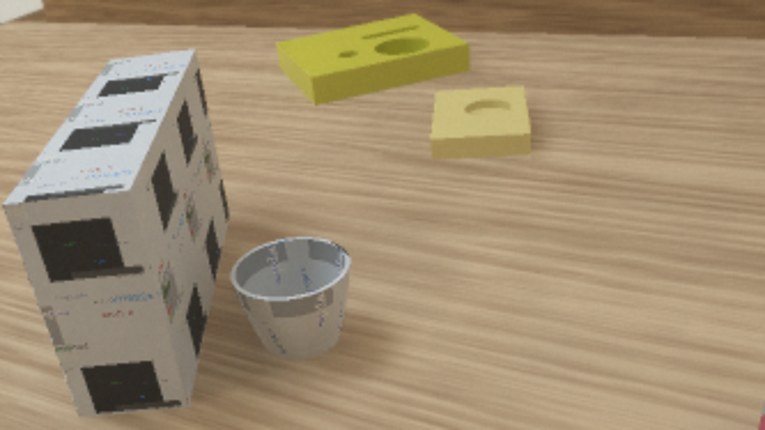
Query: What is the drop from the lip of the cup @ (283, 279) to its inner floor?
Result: ~1.3 inches
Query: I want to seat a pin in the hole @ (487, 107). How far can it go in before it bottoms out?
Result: ~0.2 inches
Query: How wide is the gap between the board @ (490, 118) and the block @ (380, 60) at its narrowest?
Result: ~2.5 inches
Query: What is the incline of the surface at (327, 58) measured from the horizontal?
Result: ~1 degree
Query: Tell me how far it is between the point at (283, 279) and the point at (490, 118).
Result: ~8.4 inches
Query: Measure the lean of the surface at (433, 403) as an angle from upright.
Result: ~90 degrees
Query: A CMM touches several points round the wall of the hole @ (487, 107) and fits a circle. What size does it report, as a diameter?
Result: ~1.2 inches
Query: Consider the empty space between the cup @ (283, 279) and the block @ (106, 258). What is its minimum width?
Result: ~0.8 inches
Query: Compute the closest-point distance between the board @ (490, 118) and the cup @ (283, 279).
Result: ~6.5 inches
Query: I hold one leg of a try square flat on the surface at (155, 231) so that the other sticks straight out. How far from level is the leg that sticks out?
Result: ~0 degrees
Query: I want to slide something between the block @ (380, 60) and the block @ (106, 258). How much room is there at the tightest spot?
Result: ~6.9 inches
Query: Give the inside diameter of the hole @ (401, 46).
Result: ~1.7 inches
